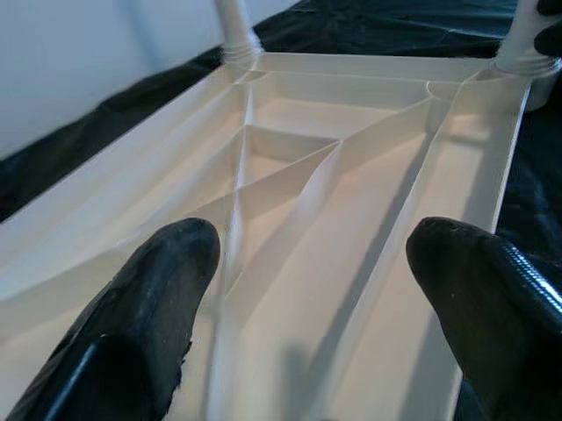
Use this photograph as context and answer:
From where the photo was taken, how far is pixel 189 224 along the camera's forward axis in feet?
0.30

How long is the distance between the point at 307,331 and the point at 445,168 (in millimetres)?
146

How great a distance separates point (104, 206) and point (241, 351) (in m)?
0.17

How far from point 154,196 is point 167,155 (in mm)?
43

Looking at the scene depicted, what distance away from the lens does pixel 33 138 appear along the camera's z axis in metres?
0.43

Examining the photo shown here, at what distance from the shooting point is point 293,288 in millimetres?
197

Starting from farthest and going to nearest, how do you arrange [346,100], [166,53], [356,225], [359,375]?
[166,53] > [346,100] > [356,225] > [359,375]

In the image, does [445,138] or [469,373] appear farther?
[445,138]

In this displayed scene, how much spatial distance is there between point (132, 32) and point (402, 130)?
0.39 m

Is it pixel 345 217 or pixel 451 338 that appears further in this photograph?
pixel 345 217

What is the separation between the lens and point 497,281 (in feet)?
0.22

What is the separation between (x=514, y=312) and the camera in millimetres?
62

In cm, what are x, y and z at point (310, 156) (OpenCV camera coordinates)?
(1.7, -3.6, 24.8)

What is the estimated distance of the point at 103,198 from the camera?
0.905 ft

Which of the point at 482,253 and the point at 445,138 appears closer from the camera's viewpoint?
the point at 482,253

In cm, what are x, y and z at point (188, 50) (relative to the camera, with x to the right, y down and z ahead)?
(-14.2, -23.1, 52.2)

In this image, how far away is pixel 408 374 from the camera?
0.494ft

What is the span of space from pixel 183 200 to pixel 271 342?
13.2 cm

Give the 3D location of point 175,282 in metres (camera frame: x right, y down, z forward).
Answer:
(-0.023, 0.015, 0.073)

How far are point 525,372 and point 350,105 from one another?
0.984ft

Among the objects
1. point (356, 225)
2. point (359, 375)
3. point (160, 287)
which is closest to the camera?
point (160, 287)

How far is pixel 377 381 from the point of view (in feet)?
0.50

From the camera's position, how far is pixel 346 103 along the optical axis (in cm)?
33.6
